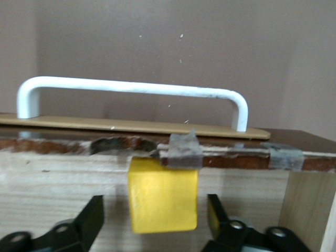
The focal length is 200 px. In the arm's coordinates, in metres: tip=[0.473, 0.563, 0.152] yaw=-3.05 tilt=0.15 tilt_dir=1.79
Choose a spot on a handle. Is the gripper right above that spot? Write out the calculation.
Handle: pixel (131, 86)
Spot straight below the gripper: (155, 200)
Error right in the image ≈ -0.015 m
Error up in the image ≈ 0.091 m
Image right, in the arm's axes = (cos(yaw), sin(yaw)) = (cos(-3.05), sin(-3.05)) = (-0.996, -0.091)
Image up, in the arm's axes = (-sin(yaw), cos(yaw)) = (0.091, -0.996)
Move = error right · image right + error up · image up = -0.015 · (-0.996, -0.091) + 0.091 · (0.091, -0.996) = (0.023, -0.089) m
Goal = tip + move = (0.473, 0.563) + (0.023, -0.089) = (0.496, 0.474) m
Distance to move = √(0.023² + (-0.089)²) = 0.092 m
Lined up (within 0.02 m)? 0.092 ≥ 0.02, so no
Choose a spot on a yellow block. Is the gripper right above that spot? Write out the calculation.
Yellow block: pixel (162, 195)
Spot straight below the gripper: (155, 200)
Error right in the image ≈ 0.006 m
Error up in the image ≈ 0.024 m
Image right, in the arm's axes = (cos(yaw), sin(yaw)) = (cos(-3.05), sin(-3.05)) = (-0.996, -0.091)
Image up, in the arm's axes = (-sin(yaw), cos(yaw)) = (0.091, -0.996)
Move = error right · image right + error up · image up = 0.006 · (-0.996, -0.091) + 0.024 · (0.091, -0.996) = (-0.004, -0.024) m
Goal = tip + move = (0.473, 0.563) + (-0.004, -0.024) = (0.469, 0.539) m
Distance to move = √((-0.004)² + (-0.024)²) = 0.024 m
Lined up (within 0.02 m)? 0.024 ≥ 0.02, so no
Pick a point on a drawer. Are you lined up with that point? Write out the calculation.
Drawer: pixel (63, 178)
Spot straight below the gripper: (155, 200)
Error right in the image ≈ -0.085 m
Error up in the image ≈ 0.008 m
Image right, in the arm's axes = (cos(yaw), sin(yaw)) = (cos(-3.05), sin(-3.05)) = (-0.996, -0.091)
Image up, in the arm's axes = (-sin(yaw), cos(yaw)) = (0.091, -0.996)
Move = error right · image right + error up · image up = -0.085 · (-0.996, -0.091) + 0.008 · (0.091, -0.996) = (0.085, 0.000) m
Goal = tip + move = (0.473, 0.563) + (0.085, 0.000) = (0.558, 0.563) m
Distance to move = √(0.085² + 0.000²) = 0.085 m
Lined up (within 0.02 m)? 0.085 ≥ 0.02, so no
